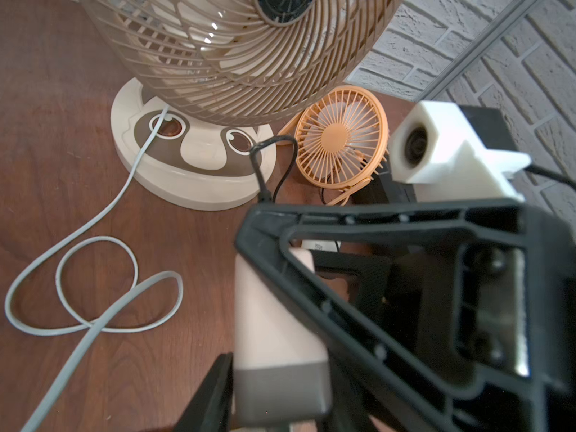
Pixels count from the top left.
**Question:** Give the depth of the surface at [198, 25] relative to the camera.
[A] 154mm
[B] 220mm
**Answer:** A

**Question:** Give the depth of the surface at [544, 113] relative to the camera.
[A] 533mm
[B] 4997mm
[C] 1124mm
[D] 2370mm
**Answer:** A

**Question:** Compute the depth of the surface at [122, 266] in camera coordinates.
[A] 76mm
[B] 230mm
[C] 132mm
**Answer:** B

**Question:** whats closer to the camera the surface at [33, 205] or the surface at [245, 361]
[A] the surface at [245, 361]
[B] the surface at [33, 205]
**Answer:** A

